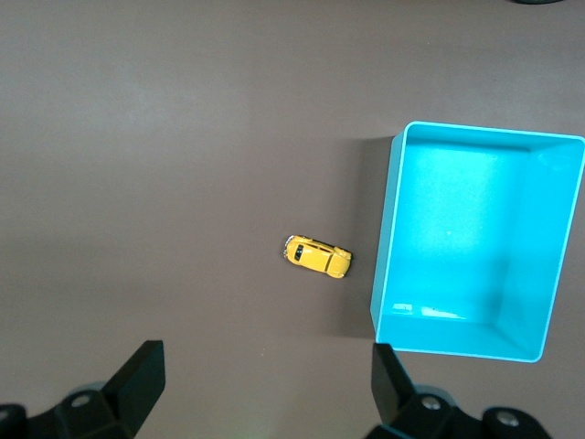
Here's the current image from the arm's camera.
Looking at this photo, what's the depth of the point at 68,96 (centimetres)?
Approximately 55.9 cm
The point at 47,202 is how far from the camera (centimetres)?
Approximately 58.6 cm
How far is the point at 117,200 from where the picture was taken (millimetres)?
Approximately 583 mm
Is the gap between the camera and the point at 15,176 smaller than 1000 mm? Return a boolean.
True
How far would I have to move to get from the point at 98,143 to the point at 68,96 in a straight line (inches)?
Approximately 3.3 in
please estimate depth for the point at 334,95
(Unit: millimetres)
Approximately 550 mm
